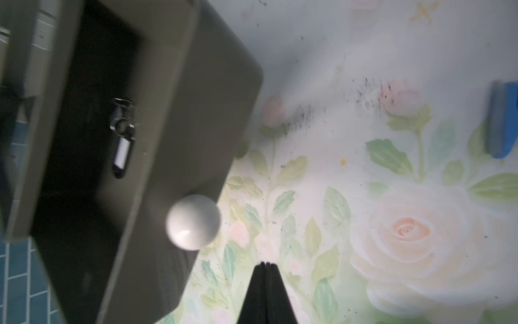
Input: From this photo, how wide is the white knob?
Output: It's about 0.029m across.
Input: Please report the distance between the lens and the keys.
Output: Close to 0.169m.
